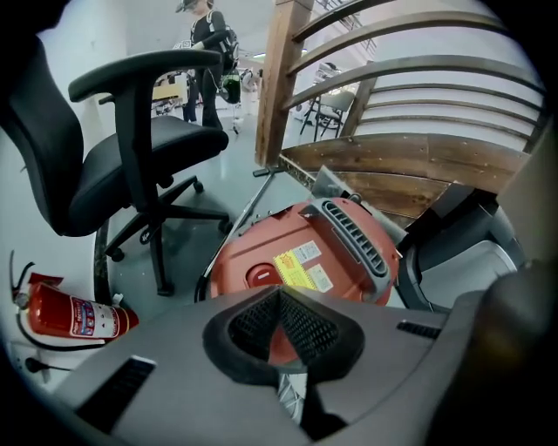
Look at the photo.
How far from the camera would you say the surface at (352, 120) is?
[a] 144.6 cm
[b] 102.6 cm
a
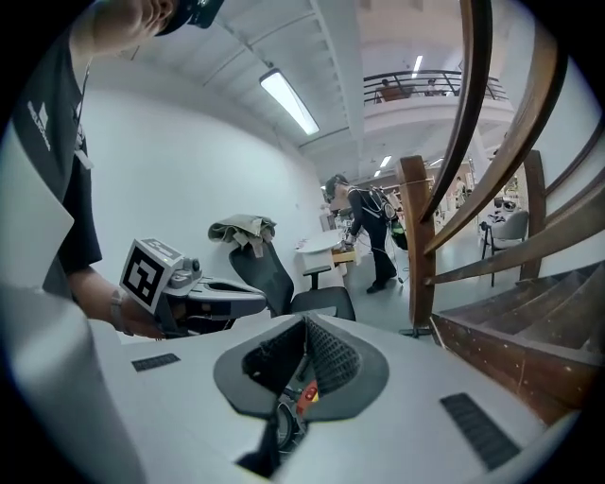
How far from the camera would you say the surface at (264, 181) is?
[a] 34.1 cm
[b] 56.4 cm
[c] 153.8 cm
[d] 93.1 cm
c
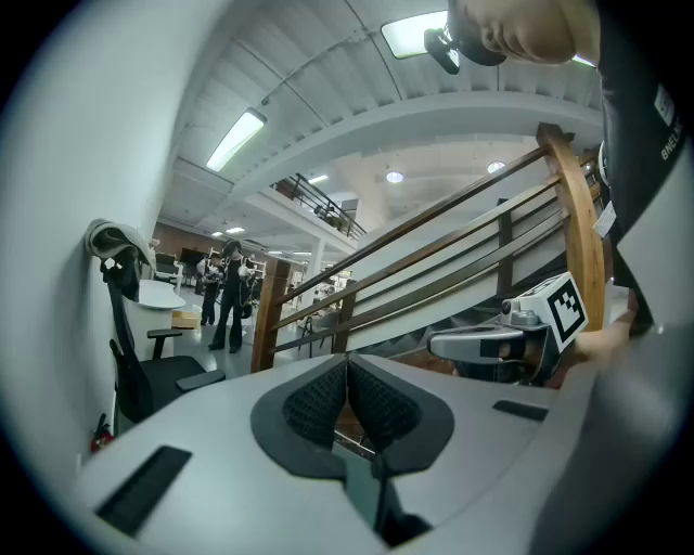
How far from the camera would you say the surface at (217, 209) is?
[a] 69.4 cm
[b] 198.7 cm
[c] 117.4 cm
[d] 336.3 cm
d
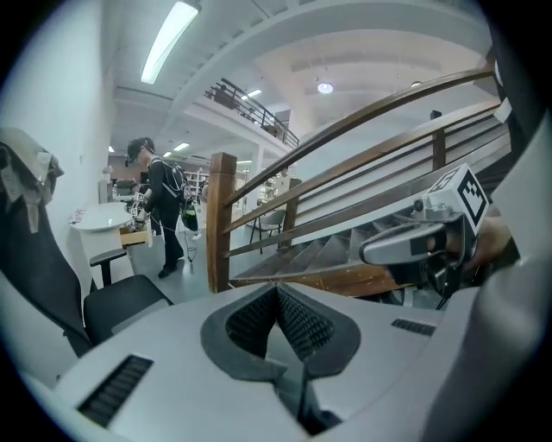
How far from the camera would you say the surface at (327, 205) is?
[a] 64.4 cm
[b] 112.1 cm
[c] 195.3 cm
c
